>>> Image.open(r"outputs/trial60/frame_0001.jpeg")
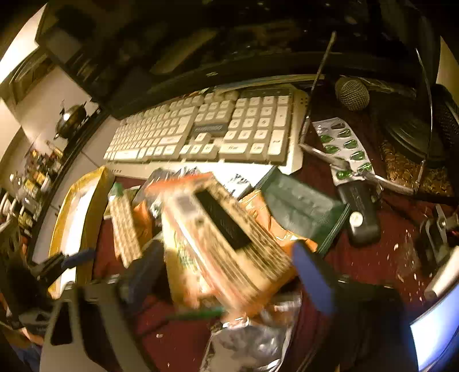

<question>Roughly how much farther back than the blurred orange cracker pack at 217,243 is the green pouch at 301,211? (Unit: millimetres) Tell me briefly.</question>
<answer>27 mm farther.</answer>
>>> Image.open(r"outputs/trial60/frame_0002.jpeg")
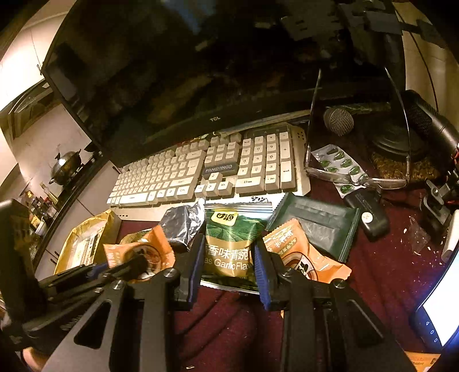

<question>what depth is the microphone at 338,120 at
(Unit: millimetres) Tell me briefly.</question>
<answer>219 mm from the camera.</answer>
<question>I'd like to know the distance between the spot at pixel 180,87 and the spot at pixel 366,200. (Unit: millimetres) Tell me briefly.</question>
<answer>~312 mm</answer>
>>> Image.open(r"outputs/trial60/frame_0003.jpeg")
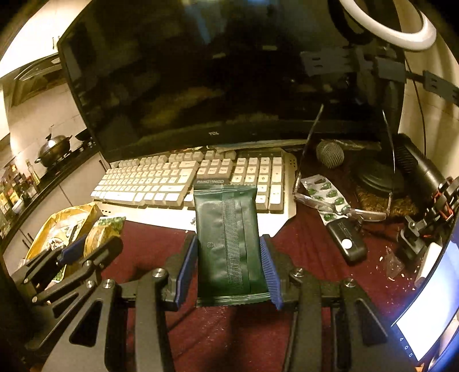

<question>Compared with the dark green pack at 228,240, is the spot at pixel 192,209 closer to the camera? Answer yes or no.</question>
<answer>No.</answer>
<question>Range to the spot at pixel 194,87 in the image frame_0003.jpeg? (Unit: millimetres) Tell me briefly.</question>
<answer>Maybe 256 mm.</answer>
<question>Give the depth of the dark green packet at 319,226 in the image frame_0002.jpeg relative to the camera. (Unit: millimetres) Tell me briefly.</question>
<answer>148 mm.</answer>
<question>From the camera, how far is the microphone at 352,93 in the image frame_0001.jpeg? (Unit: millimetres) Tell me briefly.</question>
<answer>Estimated at 160 mm.</answer>
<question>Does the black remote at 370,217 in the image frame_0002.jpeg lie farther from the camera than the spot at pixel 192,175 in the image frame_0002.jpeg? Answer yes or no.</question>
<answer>No.</answer>
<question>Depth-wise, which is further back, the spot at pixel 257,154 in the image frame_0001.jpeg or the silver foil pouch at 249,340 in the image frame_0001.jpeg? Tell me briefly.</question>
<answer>The spot at pixel 257,154 in the image frame_0001.jpeg is farther.</answer>
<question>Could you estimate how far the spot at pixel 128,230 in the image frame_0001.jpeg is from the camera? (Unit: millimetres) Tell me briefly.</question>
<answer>The depth is 148 mm.</answer>
